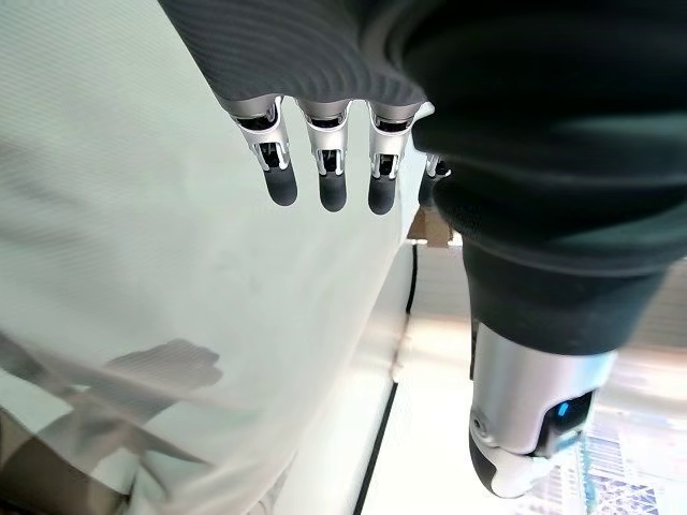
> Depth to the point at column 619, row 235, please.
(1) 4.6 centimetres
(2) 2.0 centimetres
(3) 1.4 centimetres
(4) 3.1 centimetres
(1) 4.6 centimetres
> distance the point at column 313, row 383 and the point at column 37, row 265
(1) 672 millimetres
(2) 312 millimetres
(2) 312 millimetres
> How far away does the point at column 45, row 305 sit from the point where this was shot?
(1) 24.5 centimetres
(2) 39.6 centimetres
(1) 24.5 centimetres
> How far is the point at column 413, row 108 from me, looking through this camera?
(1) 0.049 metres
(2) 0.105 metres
(2) 0.105 metres
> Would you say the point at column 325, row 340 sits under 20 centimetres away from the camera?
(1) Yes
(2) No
(2) No
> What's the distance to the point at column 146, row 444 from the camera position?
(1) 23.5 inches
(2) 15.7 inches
(2) 15.7 inches
